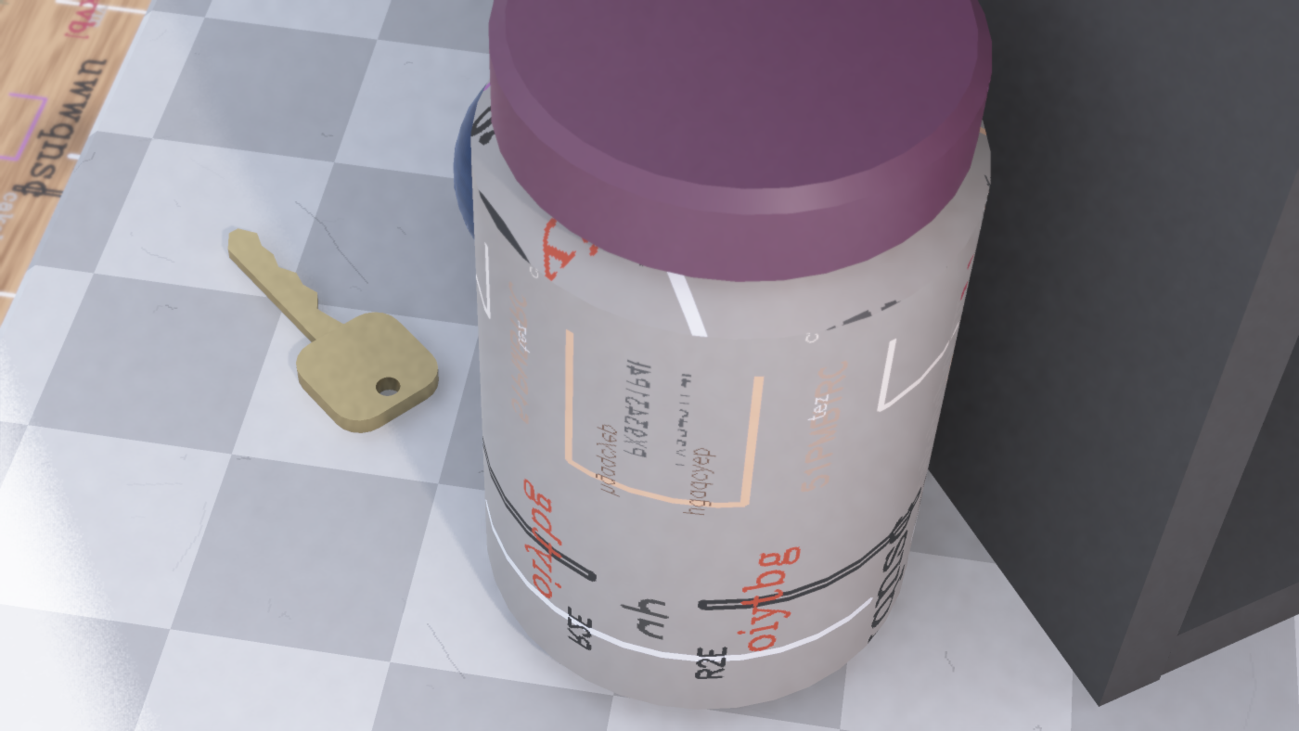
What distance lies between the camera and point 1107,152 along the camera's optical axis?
270 millimetres

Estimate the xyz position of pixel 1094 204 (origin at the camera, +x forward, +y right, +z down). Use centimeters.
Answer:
(27.7, 5.7, -2.1)

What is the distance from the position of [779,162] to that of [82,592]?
146 millimetres

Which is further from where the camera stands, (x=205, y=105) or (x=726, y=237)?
(x=205, y=105)

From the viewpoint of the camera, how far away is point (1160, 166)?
260 mm

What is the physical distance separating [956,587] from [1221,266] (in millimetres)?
94

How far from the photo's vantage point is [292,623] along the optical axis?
32.7 centimetres

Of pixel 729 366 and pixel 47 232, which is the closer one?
pixel 729 366

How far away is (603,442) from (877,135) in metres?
0.055

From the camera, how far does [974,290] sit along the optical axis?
12.40 inches

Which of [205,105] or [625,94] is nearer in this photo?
[625,94]

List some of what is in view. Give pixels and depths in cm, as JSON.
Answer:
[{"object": "key", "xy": [341, 350], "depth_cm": 35.8}]

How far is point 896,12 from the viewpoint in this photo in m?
0.257

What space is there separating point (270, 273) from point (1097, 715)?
6.12 inches

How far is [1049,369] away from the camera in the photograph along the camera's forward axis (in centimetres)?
30.2

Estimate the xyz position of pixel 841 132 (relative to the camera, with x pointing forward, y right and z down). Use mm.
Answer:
(244, 22, -26)

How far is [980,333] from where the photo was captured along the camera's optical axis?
12.51 inches

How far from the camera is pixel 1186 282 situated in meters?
0.264
